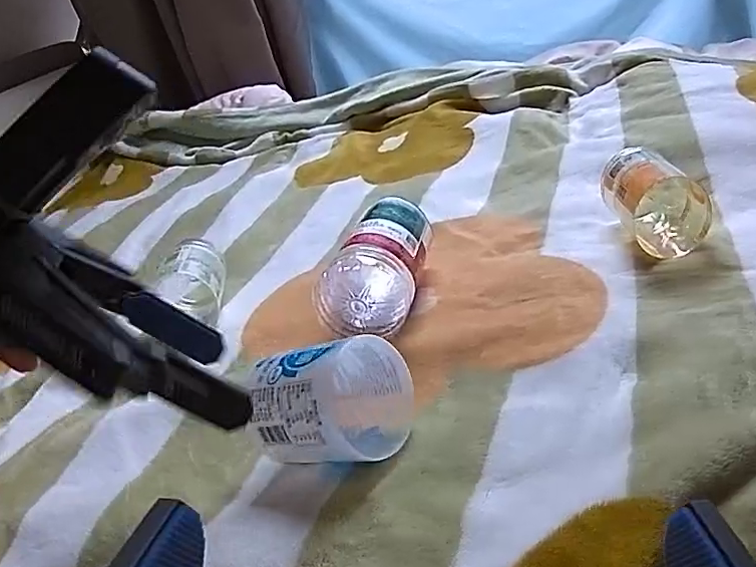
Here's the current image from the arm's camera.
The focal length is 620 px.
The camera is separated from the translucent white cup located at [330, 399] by 26.2 centimeters.
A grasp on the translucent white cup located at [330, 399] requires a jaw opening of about 5.4 centimeters.
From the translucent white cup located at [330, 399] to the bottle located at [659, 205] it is 25.4 centimeters.
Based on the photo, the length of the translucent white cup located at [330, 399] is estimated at 7.6 centimeters.
